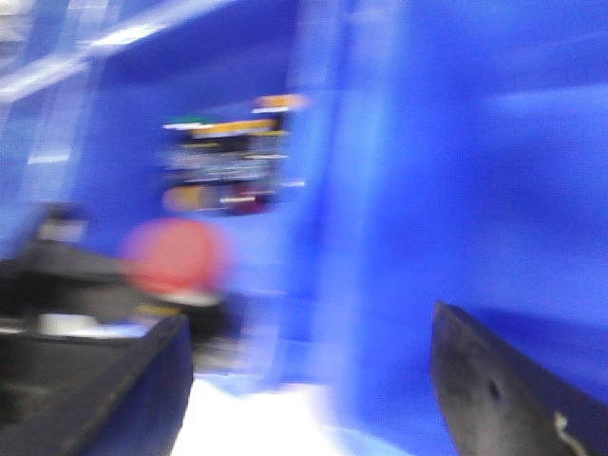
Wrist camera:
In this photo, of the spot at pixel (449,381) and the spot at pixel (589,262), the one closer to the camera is the spot at pixel (449,381).
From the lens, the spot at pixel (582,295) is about 33.4 centimetres away.
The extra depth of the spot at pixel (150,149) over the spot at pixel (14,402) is 42.8 centimetres.
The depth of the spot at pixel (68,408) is 7.6 centimetres.
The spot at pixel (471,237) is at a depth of 36.6 centimetres.
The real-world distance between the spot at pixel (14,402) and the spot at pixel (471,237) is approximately 30.9 centimetres.
